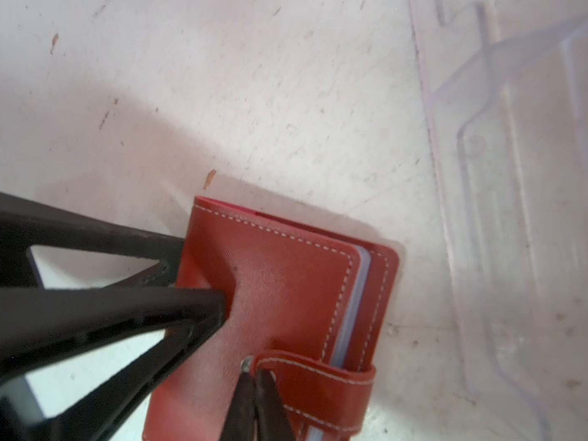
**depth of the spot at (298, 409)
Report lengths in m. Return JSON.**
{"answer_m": 0.096}

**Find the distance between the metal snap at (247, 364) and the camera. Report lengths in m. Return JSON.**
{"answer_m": 0.102}

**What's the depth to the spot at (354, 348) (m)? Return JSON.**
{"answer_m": 0.100}

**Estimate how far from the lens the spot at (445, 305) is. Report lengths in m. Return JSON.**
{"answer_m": 0.109}

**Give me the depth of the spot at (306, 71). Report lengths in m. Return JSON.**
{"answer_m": 0.117}

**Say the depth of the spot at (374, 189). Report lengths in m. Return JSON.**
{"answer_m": 0.113}

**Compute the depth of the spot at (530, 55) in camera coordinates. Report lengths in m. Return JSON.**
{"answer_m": 0.106}

